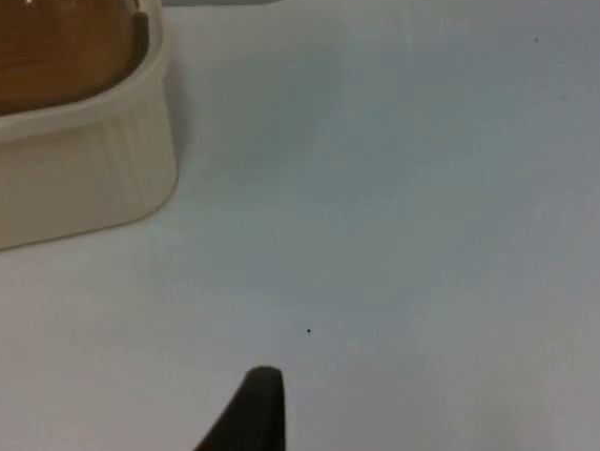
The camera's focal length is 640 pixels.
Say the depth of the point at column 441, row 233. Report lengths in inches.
Estimated at 19.8 inches.

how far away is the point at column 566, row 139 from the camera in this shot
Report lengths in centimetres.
That's 56.7 centimetres.

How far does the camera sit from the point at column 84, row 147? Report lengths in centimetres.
Somewhere near 44.2 centimetres.

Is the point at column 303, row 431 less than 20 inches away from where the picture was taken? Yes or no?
yes

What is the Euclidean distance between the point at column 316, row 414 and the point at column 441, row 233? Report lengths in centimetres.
Around 17.9 centimetres, point to point.

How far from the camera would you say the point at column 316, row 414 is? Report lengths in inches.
16.1 inches from the camera.

